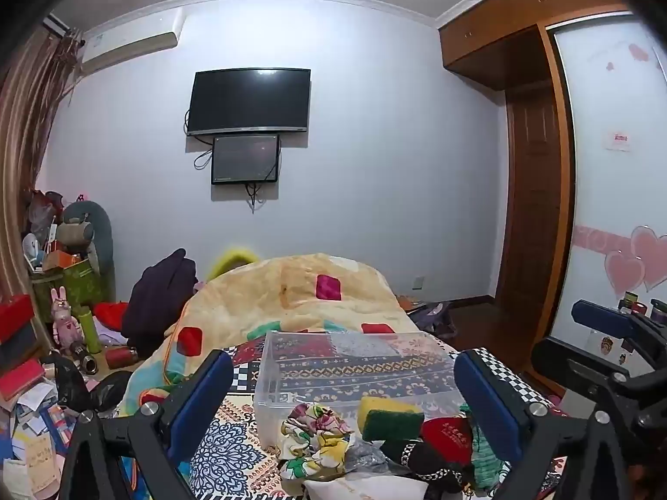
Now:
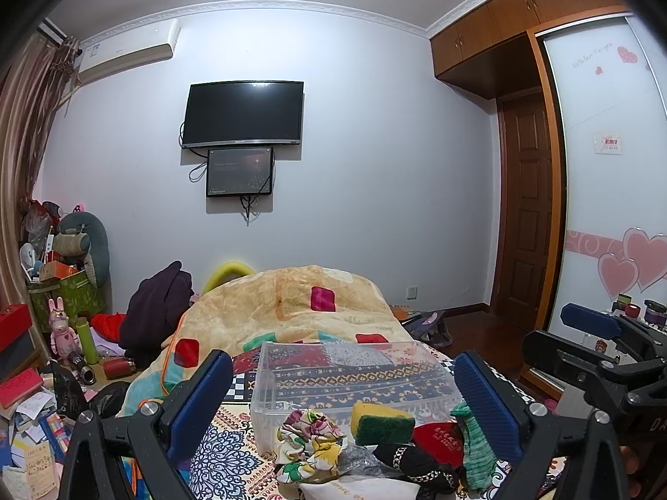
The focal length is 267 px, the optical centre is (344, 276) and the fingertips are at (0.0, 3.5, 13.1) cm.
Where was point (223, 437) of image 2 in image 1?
[225, 430]
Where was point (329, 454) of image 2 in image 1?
[336, 451]
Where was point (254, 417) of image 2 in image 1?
[257, 409]
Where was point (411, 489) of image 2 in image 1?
[419, 488]
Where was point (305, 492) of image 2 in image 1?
[310, 489]
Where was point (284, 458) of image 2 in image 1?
[288, 453]
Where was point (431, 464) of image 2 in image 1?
[440, 462]
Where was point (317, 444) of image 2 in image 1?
[323, 439]
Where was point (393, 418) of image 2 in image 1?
[402, 413]
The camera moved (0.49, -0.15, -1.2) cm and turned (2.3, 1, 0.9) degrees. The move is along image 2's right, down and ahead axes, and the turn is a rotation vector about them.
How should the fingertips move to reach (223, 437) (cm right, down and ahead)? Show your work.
Match in image 1: (225, 430)
Lens distortion: too large to triangulate
Depth by eye ≈ 26.5 cm
Right of the camera ≈ -15.1 cm
Down from the camera ≈ 20.3 cm
Offset = (right, down, depth) - fingertips = (-15.1, 20.3, 26.5) - (0.0, 3.5, 13.1) = (-15.1, 16.8, 13.4) cm
Between the fingers? no
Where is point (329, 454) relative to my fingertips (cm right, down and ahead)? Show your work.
Match in image 1: (336, 451)
Lens distortion: too large to triangulate
Depth by eye ≈ 18.5 cm
Right of the camera ≈ -1.2 cm
Down from the camera ≈ 14.7 cm
Offset = (right, down, depth) - fingertips = (-1.2, 14.7, 18.5) - (0.0, 3.5, 13.1) = (-1.2, 11.2, 5.4) cm
Between the fingers? no
